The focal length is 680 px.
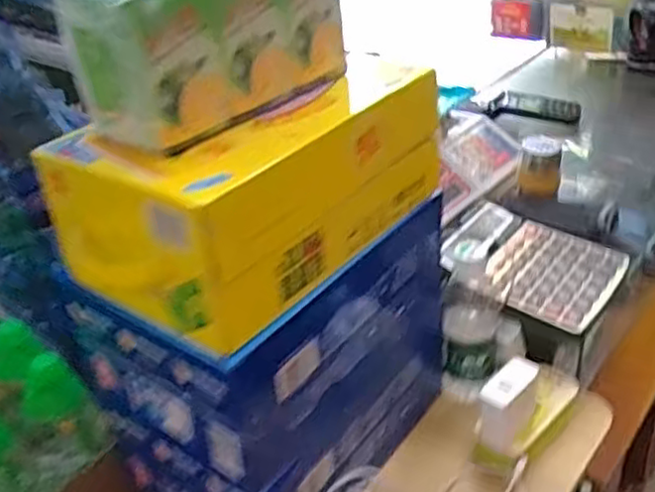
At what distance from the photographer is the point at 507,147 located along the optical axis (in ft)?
3.210

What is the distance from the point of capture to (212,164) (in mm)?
456

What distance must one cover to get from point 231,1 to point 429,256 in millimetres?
301

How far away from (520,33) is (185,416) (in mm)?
1244

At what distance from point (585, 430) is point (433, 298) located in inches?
8.03

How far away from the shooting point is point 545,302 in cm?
73.5

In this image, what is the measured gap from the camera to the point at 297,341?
508mm

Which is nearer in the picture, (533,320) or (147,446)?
(147,446)

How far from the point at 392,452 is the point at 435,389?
0.087 m

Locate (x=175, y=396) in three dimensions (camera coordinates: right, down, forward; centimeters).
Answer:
(-11.8, 11.7, 53.4)

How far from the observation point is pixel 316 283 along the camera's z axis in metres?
0.509

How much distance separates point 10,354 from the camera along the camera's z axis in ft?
2.177

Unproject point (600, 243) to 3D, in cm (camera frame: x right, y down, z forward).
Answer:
(32.3, -0.3, 81.3)

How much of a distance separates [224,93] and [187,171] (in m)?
0.062

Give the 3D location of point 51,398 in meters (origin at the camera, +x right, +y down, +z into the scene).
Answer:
(-0.258, 0.142, 0.641)

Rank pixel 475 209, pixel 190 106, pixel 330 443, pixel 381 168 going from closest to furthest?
pixel 190 106, pixel 381 168, pixel 330 443, pixel 475 209

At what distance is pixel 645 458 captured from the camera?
143.3 cm

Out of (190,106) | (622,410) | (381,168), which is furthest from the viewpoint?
(622,410)

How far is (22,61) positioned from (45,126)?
6.8 centimetres

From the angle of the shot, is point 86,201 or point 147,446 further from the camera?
point 147,446

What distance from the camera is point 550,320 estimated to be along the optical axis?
71.8 cm

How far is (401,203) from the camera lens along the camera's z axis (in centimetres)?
57.1

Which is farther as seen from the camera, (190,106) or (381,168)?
(381,168)
